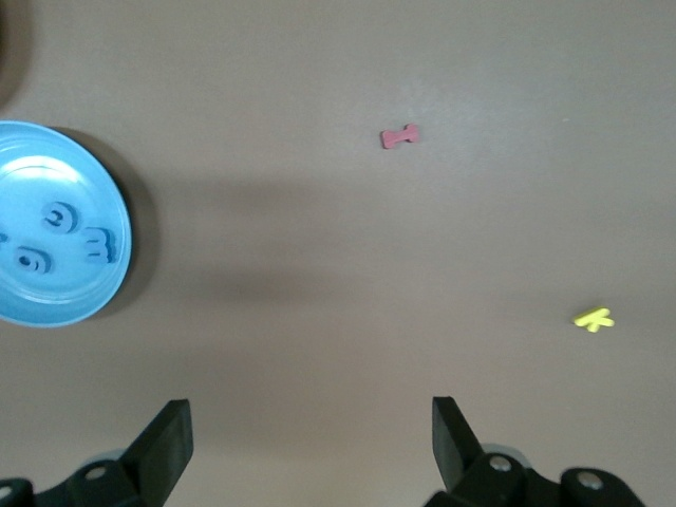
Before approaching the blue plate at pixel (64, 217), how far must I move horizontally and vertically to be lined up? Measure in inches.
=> left by 9.8 inches, up by 2.7 inches
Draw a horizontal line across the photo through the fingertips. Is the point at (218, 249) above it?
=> yes
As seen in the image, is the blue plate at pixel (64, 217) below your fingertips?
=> no
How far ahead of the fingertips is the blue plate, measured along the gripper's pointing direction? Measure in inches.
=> 9.2 inches
